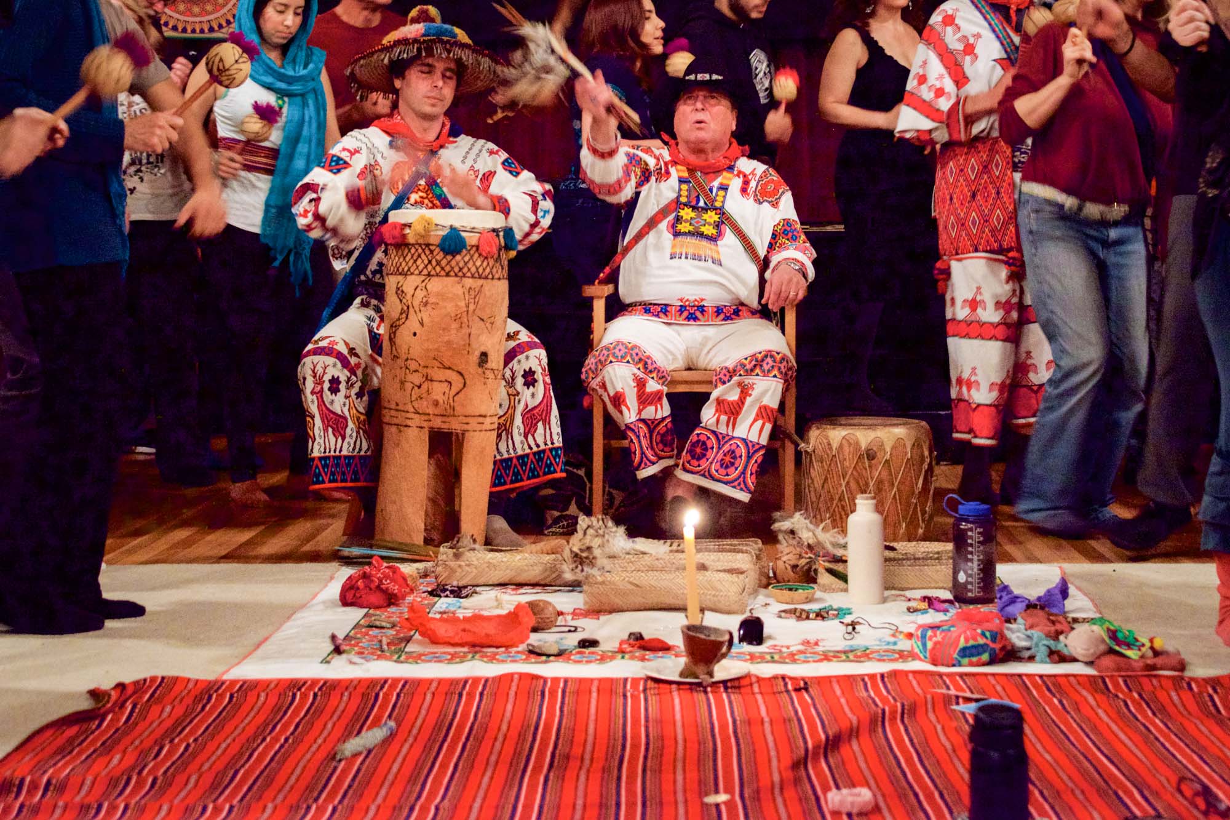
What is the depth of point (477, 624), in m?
2.906
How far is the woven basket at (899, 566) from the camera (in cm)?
342.4
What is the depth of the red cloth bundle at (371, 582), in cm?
329.7
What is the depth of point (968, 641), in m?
2.666
